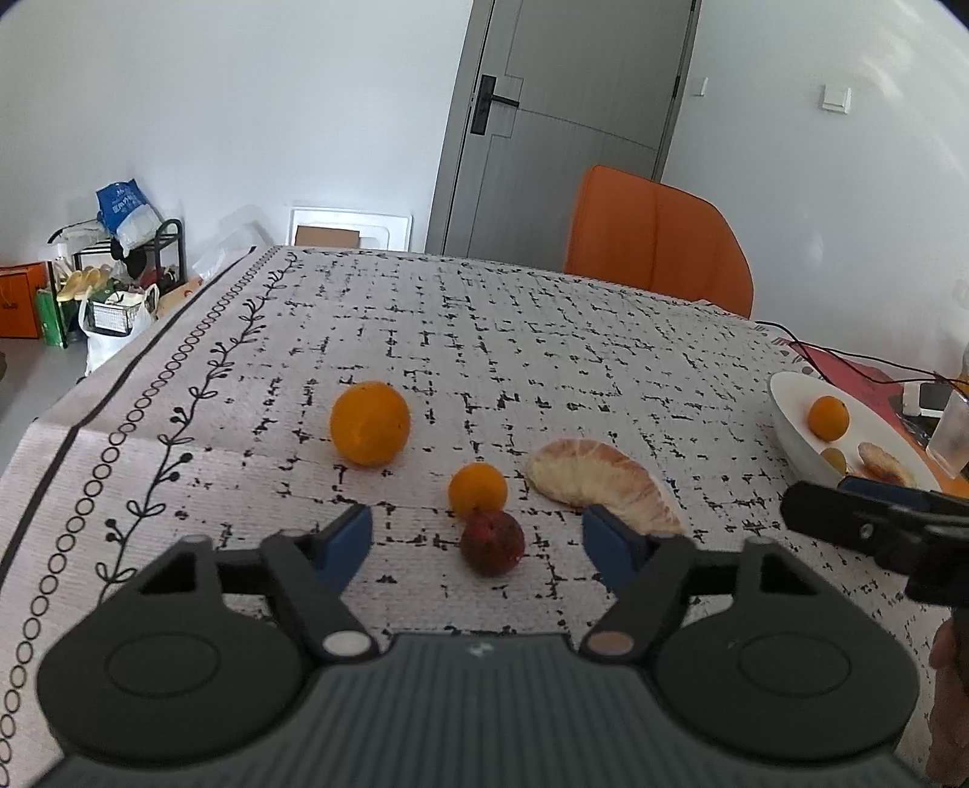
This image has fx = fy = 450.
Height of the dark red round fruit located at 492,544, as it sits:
0.7in
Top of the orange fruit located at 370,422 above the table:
1.3in
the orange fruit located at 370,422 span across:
1.4in
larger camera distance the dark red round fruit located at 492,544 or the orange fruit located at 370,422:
the orange fruit
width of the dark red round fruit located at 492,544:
1.0in
